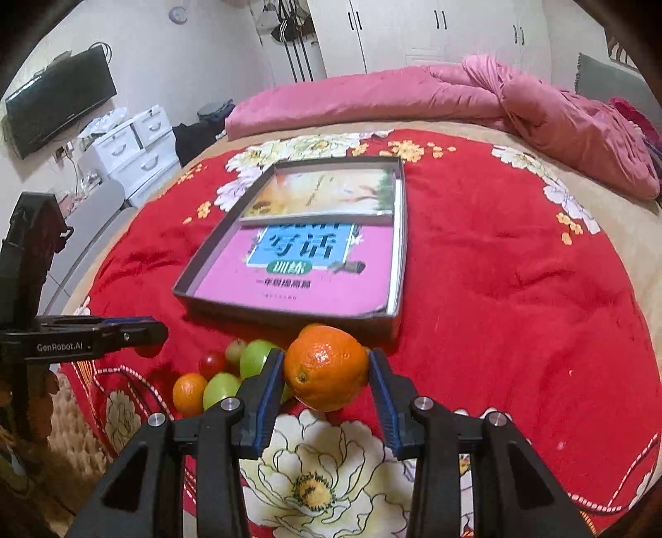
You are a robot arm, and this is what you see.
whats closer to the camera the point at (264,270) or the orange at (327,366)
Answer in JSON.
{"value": "orange at (327,366)"}
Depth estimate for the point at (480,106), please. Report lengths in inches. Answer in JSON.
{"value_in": 19.2}
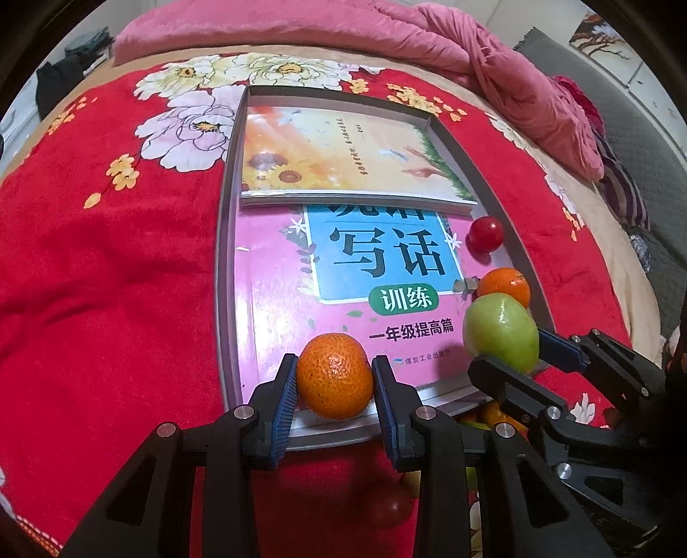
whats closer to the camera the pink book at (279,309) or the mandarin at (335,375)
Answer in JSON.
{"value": "mandarin"}
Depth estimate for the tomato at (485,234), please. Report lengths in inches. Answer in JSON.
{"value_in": 7.4}
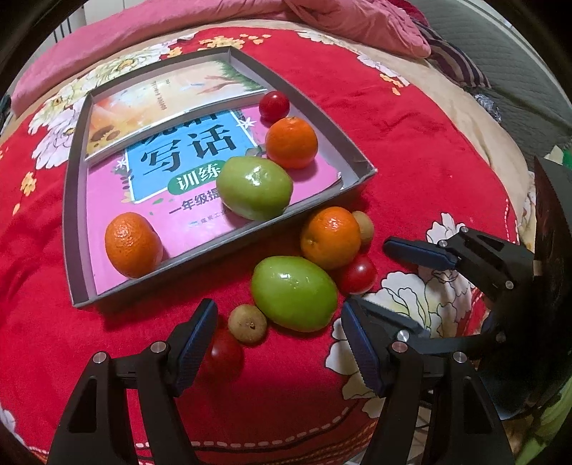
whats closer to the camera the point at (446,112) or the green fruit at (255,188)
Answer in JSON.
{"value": "green fruit at (255,188)"}
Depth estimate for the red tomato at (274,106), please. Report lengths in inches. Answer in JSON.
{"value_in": 6.9}
